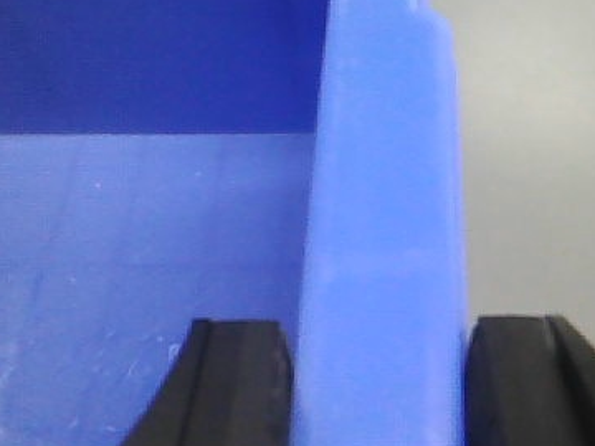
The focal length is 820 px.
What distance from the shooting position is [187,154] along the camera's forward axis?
0.306 m

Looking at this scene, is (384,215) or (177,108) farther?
(177,108)

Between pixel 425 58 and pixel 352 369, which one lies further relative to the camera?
pixel 425 58

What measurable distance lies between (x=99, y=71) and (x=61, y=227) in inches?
2.22

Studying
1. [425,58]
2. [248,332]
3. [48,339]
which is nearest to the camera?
[248,332]

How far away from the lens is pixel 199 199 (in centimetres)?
29.4

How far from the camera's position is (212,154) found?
30.4cm

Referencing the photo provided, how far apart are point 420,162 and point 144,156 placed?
19.3 cm

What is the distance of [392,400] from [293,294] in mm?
169

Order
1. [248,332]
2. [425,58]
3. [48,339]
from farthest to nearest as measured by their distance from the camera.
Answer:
[48,339] → [425,58] → [248,332]

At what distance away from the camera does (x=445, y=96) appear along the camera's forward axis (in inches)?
5.49

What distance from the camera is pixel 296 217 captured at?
0.287m

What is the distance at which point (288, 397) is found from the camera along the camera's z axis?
0.107 m

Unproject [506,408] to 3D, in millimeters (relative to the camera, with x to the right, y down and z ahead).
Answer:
(25, 22, 96)

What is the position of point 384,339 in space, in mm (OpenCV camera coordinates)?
(12, 16, 113)

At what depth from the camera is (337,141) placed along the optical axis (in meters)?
0.136

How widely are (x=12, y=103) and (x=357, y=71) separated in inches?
7.57

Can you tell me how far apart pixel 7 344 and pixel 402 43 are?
0.182m

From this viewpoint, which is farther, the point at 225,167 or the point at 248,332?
the point at 225,167

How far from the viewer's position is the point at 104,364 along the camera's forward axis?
26.6 cm

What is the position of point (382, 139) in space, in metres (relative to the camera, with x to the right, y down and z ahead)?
(0.014, -0.014, 0.135)

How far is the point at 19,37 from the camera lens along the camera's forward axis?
265 millimetres

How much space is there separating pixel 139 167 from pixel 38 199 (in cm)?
3.6
